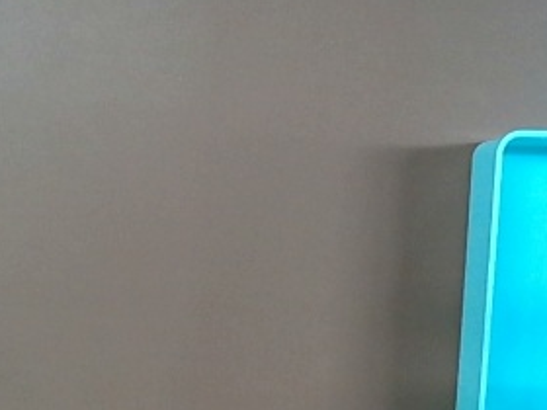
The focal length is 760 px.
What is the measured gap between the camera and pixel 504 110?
56.5 cm

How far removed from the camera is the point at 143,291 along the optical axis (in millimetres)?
583

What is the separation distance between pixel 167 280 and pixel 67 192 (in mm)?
100

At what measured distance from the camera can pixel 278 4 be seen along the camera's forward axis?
0.560 metres

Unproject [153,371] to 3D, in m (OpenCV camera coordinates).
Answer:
(-0.095, 0.132, 0.589)

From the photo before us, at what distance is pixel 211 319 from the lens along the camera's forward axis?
0.584 m

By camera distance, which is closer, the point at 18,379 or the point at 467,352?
the point at 467,352

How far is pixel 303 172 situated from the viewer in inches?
22.52

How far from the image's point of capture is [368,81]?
0.565 metres

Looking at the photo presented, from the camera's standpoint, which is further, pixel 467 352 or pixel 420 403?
pixel 420 403

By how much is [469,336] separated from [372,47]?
223 mm

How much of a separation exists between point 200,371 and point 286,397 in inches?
2.79

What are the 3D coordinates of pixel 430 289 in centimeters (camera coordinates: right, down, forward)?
(12.1, 6.6, 57.9)

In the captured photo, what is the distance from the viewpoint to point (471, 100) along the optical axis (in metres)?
0.565

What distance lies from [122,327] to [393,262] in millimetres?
216

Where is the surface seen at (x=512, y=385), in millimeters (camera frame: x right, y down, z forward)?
(189, 143, 585)

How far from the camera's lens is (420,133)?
0.568m

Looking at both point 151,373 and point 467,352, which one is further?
point 151,373

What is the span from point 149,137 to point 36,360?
19.8cm

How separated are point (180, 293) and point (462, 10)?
0.974 ft

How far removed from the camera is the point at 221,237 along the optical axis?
57.8cm
